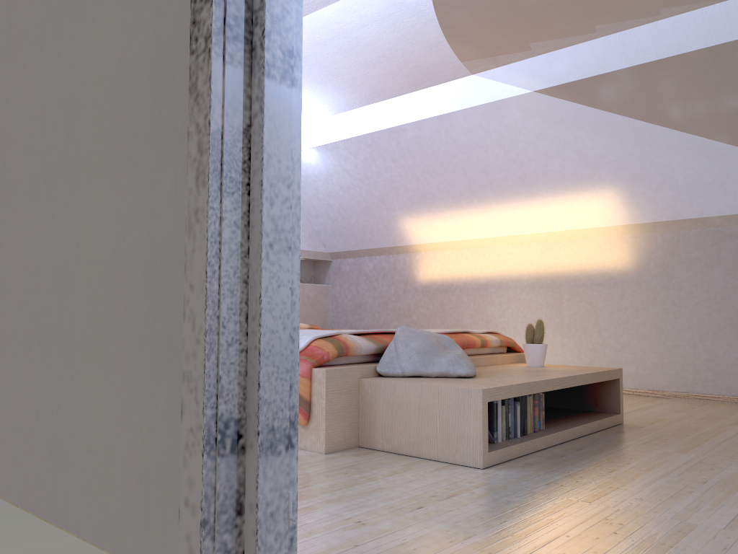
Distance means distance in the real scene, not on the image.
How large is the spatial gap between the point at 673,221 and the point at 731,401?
1331 millimetres

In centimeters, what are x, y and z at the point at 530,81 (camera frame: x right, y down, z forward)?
(115, -139, 453)

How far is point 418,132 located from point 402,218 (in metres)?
1.02

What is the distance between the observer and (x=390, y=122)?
5411 millimetres

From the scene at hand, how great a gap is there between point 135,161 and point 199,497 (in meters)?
0.91

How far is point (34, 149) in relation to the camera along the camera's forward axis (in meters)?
2.05

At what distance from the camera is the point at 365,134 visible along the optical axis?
5647 mm

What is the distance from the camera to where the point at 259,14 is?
1164 mm

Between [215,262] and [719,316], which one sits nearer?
[215,262]

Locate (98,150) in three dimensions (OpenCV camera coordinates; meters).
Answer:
(-0.74, -0.35, 1.75)

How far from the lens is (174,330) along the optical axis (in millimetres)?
1453

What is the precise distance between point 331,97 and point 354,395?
309 centimetres

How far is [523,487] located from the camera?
2.19 m

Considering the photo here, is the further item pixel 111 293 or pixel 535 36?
pixel 535 36

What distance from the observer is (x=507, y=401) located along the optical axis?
277 centimetres

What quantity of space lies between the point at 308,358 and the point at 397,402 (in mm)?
439

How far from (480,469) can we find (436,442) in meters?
0.22

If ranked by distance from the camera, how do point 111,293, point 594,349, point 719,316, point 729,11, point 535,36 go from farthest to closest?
point 594,349 → point 719,316 → point 535,36 → point 729,11 → point 111,293

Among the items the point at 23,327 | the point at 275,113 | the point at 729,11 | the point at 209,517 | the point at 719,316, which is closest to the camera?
the point at 209,517

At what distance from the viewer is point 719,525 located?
179 cm

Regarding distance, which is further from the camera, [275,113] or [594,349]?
[594,349]

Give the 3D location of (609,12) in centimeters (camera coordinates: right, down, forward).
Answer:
(142, -156, 377)

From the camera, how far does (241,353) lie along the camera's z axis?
1125 millimetres
